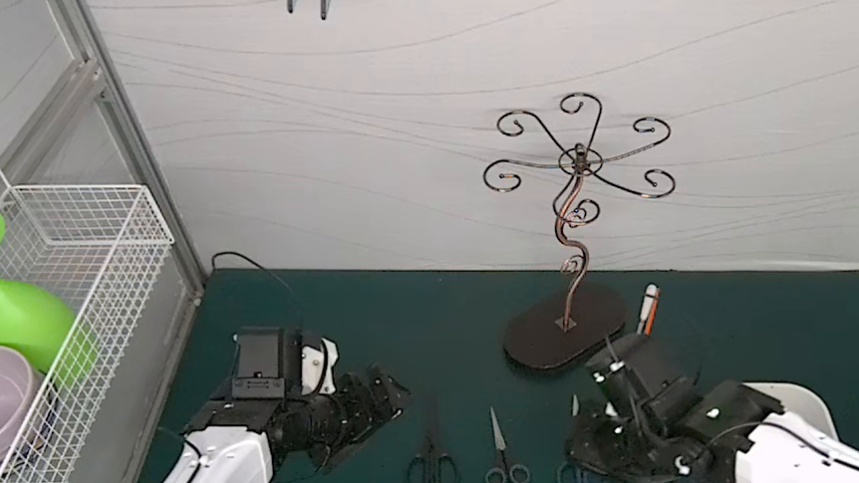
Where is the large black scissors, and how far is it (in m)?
(434, 467), 0.997 m
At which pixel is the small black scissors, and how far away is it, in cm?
(520, 475), 99.4 cm
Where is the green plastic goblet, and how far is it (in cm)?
(62, 347), 62.7 cm
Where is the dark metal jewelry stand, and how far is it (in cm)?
(566, 329), 114.7 cm
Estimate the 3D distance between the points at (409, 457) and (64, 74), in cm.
65.8
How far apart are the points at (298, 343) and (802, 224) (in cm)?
85.0
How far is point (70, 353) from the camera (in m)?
0.637
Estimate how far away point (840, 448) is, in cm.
54.1
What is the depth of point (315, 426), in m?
0.751
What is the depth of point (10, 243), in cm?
76.9
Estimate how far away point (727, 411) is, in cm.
59.3
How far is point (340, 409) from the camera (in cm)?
78.5
